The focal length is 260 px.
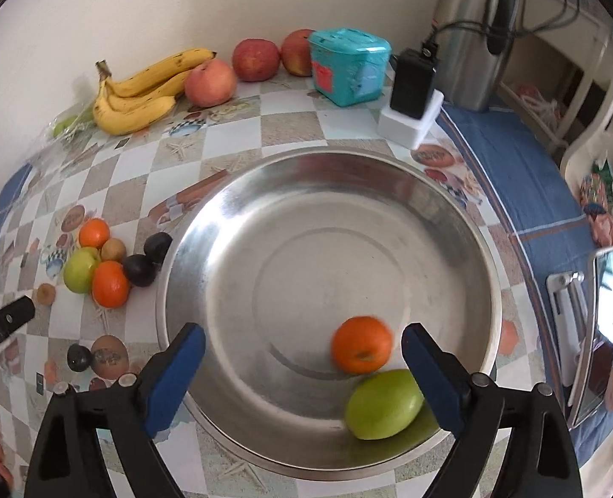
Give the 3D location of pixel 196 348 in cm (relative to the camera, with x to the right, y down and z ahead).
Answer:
(-4.6, 4.2, 9.8)

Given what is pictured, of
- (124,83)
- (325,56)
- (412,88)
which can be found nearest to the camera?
(412,88)

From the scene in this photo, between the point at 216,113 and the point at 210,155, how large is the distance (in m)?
0.09

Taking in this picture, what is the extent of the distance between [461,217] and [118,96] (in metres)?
0.49

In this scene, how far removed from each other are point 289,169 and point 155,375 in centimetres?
17.6

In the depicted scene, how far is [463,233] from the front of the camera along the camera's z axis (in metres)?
0.17

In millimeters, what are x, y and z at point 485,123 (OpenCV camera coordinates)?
(254, -178, 275)

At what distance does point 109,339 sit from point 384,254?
0.792ft

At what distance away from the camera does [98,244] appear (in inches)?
7.56

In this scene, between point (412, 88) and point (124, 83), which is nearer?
point (412, 88)

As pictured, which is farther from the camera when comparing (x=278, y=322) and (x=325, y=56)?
(x=325, y=56)

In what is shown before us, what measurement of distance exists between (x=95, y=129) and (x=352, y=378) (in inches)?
22.08

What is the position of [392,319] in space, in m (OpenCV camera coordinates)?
(0.060, 0.049, 0.170)

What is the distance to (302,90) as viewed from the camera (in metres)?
0.30

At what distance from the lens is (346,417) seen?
0.13m

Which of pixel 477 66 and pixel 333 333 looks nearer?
pixel 333 333

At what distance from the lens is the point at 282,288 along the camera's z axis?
0.18 metres

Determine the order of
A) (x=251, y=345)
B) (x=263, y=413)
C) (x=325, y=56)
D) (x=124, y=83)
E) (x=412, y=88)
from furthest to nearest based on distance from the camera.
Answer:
(x=124, y=83), (x=325, y=56), (x=412, y=88), (x=251, y=345), (x=263, y=413)

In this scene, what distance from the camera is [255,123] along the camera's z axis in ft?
0.89

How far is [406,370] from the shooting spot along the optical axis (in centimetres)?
13.4

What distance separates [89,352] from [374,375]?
0.23 meters

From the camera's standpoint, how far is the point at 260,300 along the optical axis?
0.18 metres

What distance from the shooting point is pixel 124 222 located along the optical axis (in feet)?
0.72
